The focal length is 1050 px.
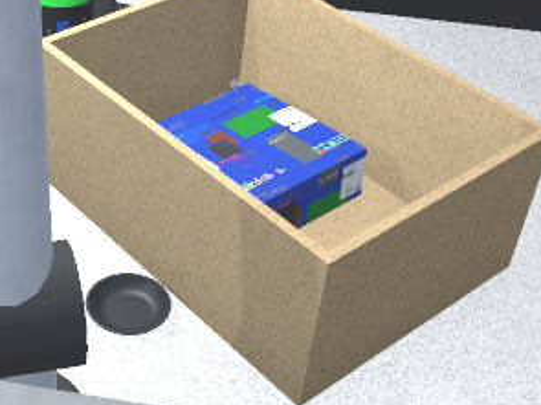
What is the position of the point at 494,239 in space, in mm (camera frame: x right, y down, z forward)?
(209, 34, 1039)

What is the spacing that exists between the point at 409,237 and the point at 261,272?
0.414 feet

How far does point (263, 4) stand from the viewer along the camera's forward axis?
3.940 ft

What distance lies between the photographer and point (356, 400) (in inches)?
37.25

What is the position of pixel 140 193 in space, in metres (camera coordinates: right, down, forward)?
(-0.122, -0.008, 0.987)

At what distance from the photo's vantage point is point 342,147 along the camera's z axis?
1105 mm

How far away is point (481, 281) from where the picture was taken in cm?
107.6

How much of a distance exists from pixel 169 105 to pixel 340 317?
0.42 meters

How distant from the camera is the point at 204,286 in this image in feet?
3.17

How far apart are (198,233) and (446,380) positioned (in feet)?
0.84

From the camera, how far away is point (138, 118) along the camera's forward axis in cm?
94.2

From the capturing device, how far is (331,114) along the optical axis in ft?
3.91

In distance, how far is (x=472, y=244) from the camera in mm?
1007

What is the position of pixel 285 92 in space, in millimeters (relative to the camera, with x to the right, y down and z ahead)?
(17, -128, 1234)

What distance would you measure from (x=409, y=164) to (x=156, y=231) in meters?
0.30

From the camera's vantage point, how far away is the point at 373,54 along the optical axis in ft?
3.64
